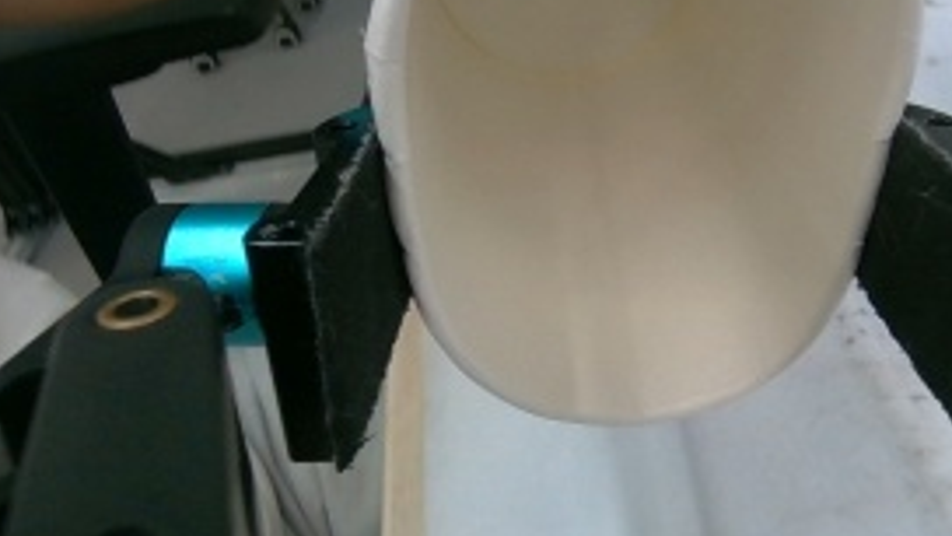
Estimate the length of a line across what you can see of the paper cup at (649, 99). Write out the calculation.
Physical size: about 6.5 cm
Endpoints: (376, 99), (904, 99)
Size in the image = 904 - 376 = 528 px
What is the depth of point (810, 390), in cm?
23.8
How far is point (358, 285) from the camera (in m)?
0.084
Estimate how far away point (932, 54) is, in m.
0.371
